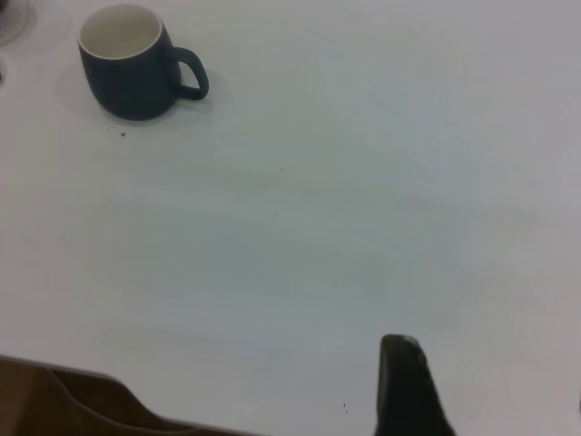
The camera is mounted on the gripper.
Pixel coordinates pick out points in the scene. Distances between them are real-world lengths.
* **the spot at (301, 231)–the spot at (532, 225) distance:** 0.215 m.
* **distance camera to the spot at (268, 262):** 0.505 m.
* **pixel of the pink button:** Not found.
